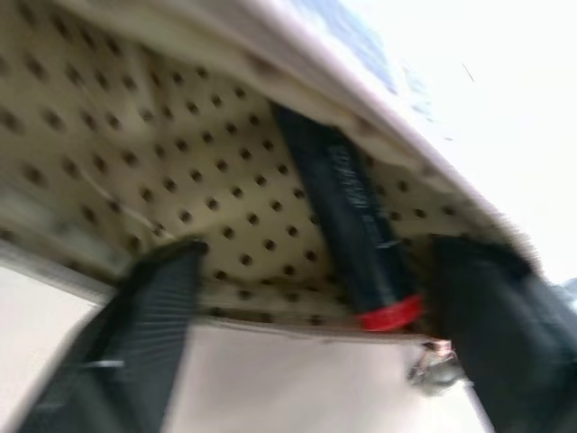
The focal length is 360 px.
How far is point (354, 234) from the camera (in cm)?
9.3
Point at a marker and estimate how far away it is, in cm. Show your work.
Pixel: (347, 226)
Edges: (318, 224), (377, 200)
Apparent span = sqrt((377 - 318)^2 + (224 - 200)^2) = 64 px
Actual span: about 1.7 cm
Depth = focal length * actual span / apparent span = 360 * 1.7 / 64 = 9.6 cm
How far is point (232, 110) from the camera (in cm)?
11.1
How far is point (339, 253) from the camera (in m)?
0.09
